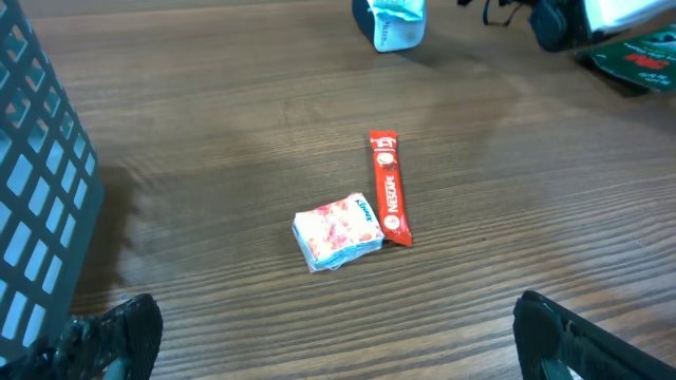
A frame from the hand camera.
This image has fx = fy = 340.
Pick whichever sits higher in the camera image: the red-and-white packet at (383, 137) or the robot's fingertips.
The red-and-white packet at (383, 137)
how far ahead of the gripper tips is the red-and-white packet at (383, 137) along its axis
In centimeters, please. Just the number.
32.2
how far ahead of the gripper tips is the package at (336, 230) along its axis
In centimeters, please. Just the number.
18.7
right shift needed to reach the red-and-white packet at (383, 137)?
Yes
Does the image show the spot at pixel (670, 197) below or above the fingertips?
Above
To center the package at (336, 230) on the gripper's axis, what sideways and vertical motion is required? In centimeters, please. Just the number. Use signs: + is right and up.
-0.2, -9.3
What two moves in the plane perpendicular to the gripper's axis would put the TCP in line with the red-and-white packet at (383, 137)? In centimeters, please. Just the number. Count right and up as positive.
5.3, -5.0
